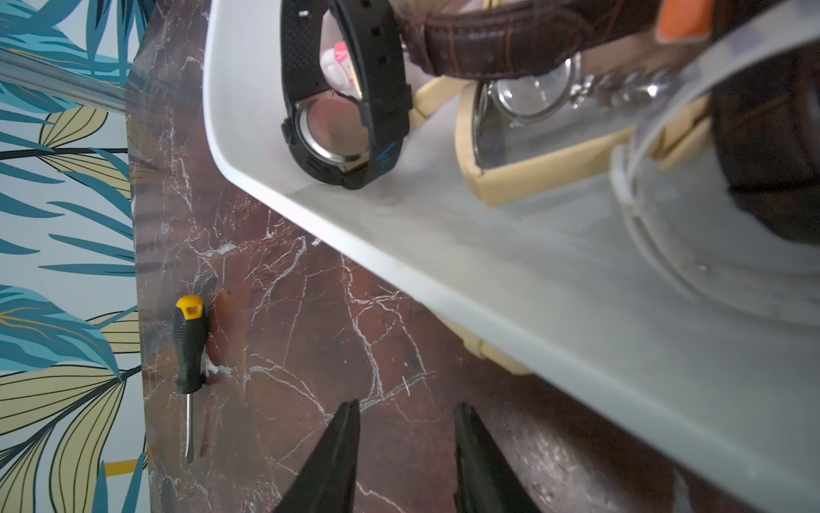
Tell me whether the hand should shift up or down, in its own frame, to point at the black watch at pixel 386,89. up
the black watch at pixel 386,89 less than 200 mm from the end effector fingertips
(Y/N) Y
